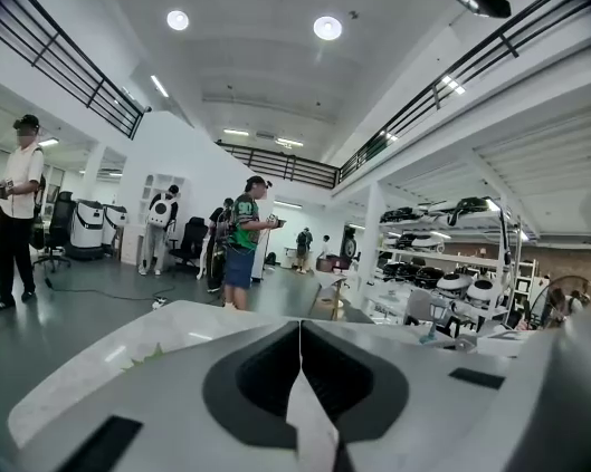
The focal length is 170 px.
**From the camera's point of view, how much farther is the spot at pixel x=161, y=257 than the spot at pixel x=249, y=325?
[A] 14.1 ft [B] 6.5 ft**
[B]

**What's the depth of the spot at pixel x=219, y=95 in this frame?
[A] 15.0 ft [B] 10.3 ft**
[A]

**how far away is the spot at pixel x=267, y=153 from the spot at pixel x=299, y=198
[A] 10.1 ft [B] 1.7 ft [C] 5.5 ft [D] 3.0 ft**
[C]

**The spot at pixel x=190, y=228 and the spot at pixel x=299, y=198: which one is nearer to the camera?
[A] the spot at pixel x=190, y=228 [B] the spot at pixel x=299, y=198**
[A]

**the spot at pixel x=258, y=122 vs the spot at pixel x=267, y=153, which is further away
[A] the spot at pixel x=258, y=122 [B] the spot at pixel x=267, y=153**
[A]

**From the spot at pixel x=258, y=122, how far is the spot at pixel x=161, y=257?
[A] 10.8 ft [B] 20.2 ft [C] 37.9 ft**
[B]

